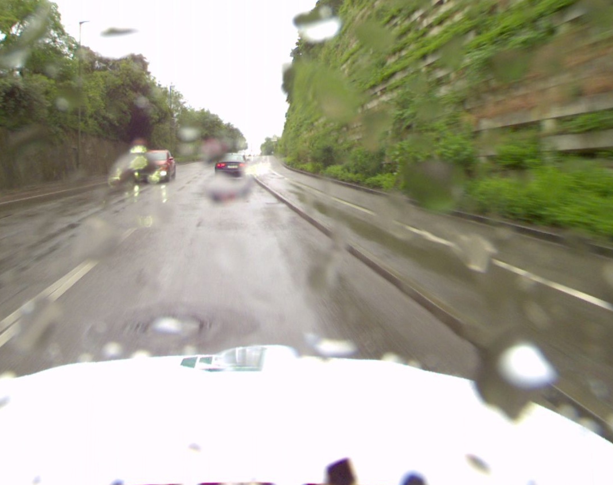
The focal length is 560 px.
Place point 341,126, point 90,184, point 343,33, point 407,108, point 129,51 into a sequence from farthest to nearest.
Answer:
point 343,33 > point 129,51 > point 341,126 > point 90,184 > point 407,108

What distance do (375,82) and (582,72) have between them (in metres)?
13.0

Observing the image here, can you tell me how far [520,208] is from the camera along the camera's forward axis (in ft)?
32.2

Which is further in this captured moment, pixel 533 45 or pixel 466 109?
pixel 466 109

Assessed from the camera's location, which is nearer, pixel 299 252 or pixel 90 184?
pixel 299 252

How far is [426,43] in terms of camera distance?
18.1 meters

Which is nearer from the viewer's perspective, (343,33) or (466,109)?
(466,109)

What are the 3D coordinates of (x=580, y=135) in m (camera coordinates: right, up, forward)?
(4.46, 1.83, 9.97)

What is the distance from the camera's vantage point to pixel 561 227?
29.7 feet

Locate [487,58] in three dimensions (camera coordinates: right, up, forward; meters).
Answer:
(3.93, 4.08, 12.70)

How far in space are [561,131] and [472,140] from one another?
3.52 m

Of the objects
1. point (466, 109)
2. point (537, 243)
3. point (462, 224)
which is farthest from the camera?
point (466, 109)

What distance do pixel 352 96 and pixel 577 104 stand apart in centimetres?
1681

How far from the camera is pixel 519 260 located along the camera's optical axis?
24.1 ft

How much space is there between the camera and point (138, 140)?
41241 mm

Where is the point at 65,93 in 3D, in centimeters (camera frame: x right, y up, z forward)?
(-1102, 653, 2321)

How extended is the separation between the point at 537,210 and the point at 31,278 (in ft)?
24.9

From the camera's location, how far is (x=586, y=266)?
6899mm

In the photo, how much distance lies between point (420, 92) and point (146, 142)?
102ft

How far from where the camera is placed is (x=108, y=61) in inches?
1426

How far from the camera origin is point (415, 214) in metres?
12.2

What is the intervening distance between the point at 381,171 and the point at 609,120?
420 inches

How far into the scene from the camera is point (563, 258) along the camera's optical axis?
7.38 m
